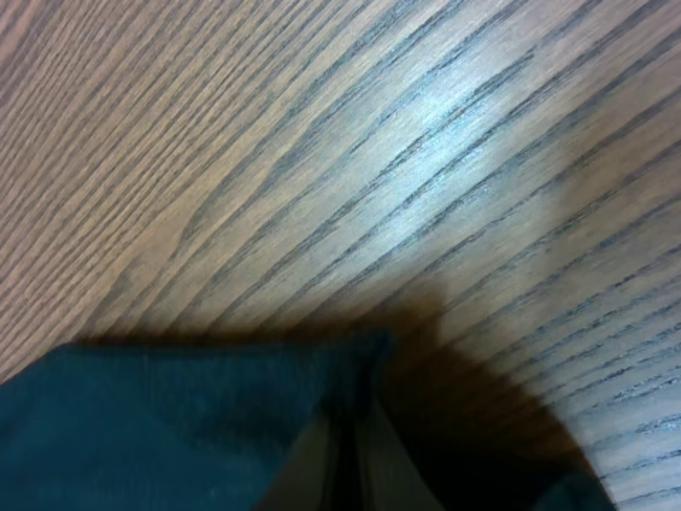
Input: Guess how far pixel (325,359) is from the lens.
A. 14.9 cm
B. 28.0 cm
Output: A.
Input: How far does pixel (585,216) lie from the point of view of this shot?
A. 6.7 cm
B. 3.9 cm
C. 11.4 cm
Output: C.
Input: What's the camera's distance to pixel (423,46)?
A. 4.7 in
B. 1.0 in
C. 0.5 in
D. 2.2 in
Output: A.
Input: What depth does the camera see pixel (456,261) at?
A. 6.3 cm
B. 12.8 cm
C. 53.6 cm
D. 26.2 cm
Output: B.
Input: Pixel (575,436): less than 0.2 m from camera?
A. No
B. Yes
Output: B.
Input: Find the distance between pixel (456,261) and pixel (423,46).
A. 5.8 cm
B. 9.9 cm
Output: A.
